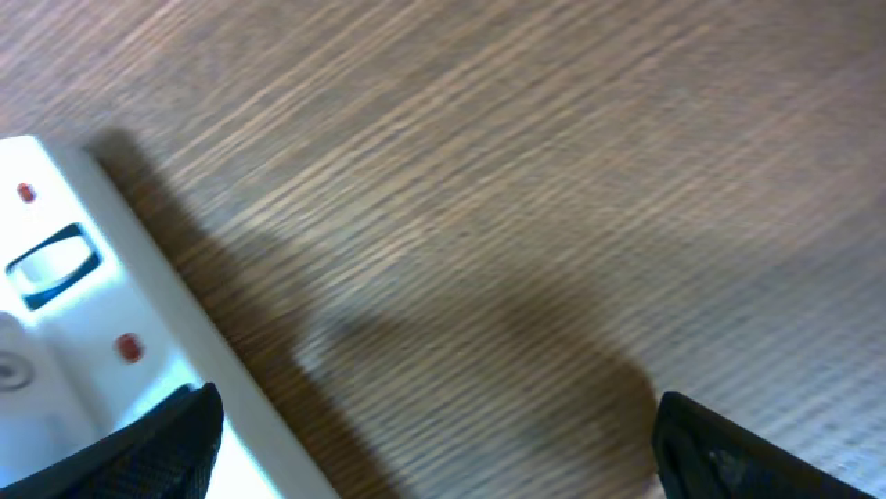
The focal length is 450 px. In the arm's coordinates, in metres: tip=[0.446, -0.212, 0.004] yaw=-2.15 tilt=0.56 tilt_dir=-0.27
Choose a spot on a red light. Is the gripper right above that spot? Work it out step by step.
Red light: at (25, 191)
Where the gripper would land: (450, 397)
Gap right in the picture ≈ -0.110 m
Gap up in the picture ≈ 0.052 m
Picture right, in the arm's axes = (cos(yaw), sin(yaw)) = (cos(-2.15), sin(-2.15)) = (-0.547, -0.837)
Picture up, in the arm's axes = (-sin(yaw), cos(yaw)) = (0.837, -0.547)
Move = gap right × picture right + gap up × picture up = -0.110 × (-0.547, -0.837) + 0.052 × (0.837, -0.547) = (0.104, 0.064) m
Target = tip + move = (0.446, -0.212) + (0.104, 0.064) = (0.550, -0.148) m
Distance to move = √(0.104² + 0.064²) = 0.122 m
Lined up (within 0.02 m)? 0.122 ≥ 0.02, so no
